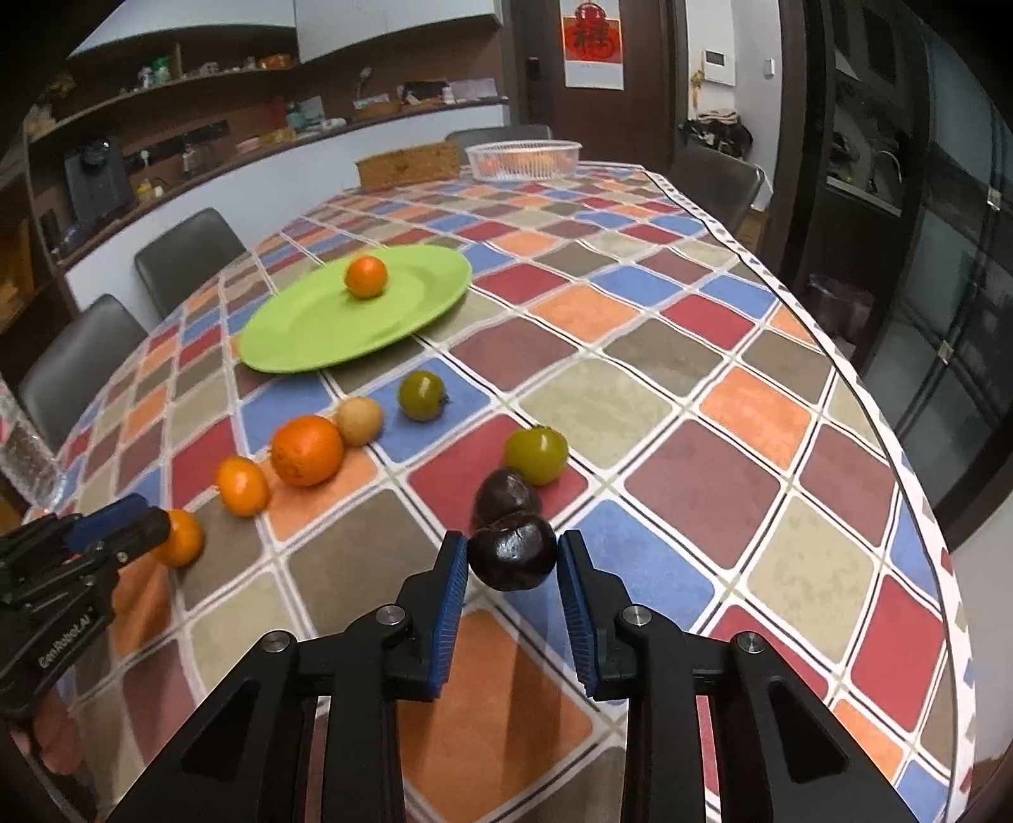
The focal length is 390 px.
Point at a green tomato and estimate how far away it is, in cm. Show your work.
Location: (535, 454)
Edges: (508, 437), (563, 469)
Span in pixels = sqrt((563 - 508)**2 + (469 - 437)**2) = 64 px
True span ~ 2.9 cm
Depth = focal length * true span / span in pixels = 390 * 2.9 / 64 = 17.7 cm
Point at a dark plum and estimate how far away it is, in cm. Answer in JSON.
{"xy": [513, 552], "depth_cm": 11.2}
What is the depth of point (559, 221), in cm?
46.3
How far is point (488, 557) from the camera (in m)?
0.113
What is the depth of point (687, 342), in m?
0.257
